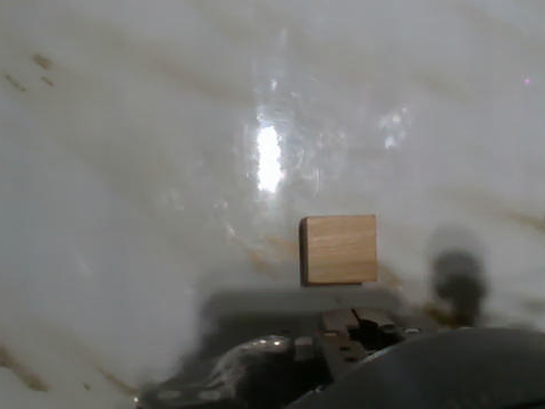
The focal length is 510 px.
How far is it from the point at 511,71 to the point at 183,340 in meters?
0.208

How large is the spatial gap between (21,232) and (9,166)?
0.032m

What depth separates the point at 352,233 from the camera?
22.3 centimetres

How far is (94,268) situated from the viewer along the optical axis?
0.247 metres

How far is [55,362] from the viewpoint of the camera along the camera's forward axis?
0.245 metres

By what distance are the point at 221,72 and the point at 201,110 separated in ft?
0.071

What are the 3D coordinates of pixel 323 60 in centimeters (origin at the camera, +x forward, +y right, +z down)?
(25.6, 2.5, -7.1)

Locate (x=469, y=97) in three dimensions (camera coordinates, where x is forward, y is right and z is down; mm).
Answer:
(257, 97, -53)

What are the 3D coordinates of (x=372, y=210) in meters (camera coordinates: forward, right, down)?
(0.253, 0.049, 0.003)

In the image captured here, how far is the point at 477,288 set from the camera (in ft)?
0.829

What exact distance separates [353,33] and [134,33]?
108 mm

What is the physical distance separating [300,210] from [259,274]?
0.037 m

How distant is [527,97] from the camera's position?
25.8 cm

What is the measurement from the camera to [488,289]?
0.829ft

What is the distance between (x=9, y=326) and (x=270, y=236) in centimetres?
13.2

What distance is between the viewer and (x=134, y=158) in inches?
9.87

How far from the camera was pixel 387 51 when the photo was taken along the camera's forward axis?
0.257m

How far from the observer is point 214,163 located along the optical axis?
0.826 feet
